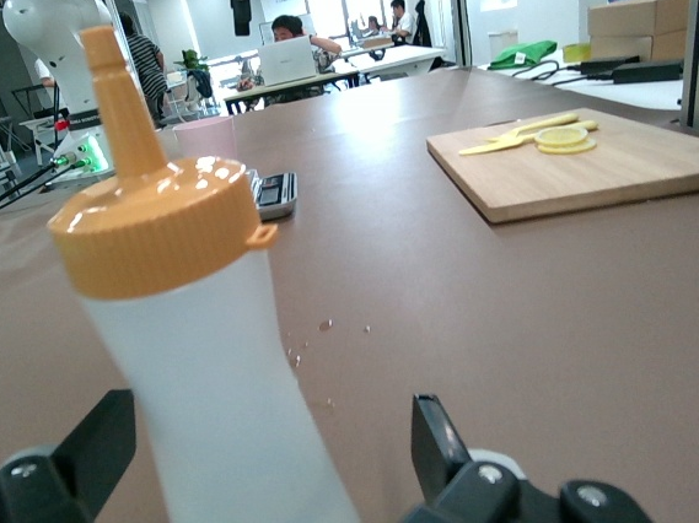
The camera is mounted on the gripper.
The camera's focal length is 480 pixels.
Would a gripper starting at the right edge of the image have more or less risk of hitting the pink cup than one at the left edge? less
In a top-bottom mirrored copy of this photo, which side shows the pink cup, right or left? left
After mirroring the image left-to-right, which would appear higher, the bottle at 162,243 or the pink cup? the pink cup
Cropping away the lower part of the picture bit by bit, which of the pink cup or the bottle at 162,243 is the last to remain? the pink cup
